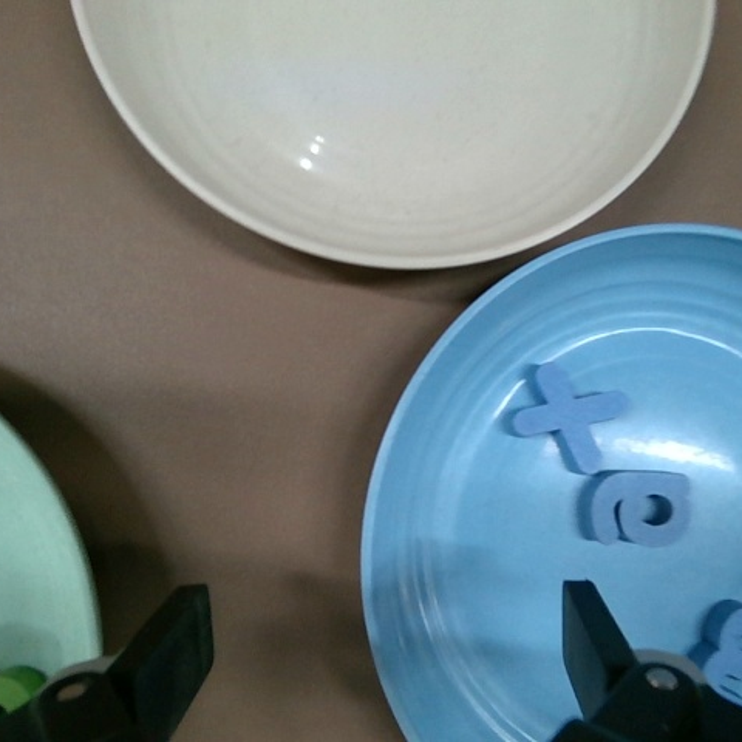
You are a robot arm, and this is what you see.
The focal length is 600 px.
Gripper aimed at the green plate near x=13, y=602, within 4.6cm? Return a boolean.
false
How far ahead of the fingertips, in the direction they point, is the green plate in centimetres? Roughly is fine.
1cm
